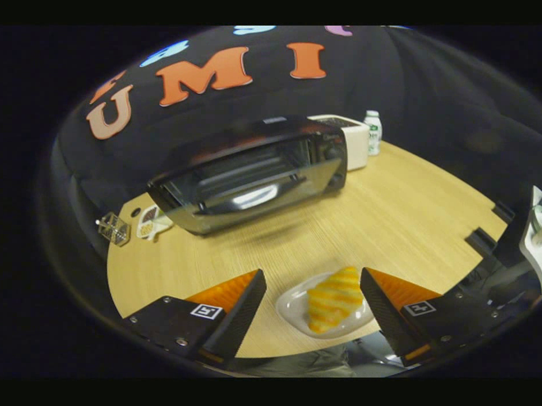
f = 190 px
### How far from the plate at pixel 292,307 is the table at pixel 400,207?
It's about 32.1 centimetres.

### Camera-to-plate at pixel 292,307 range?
The depth is 23.5 centimetres.

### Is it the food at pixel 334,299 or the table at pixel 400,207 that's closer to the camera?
Should be the food.

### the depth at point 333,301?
Looks like 21.7 centimetres.

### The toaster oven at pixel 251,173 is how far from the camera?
Looks like 45.2 centimetres.

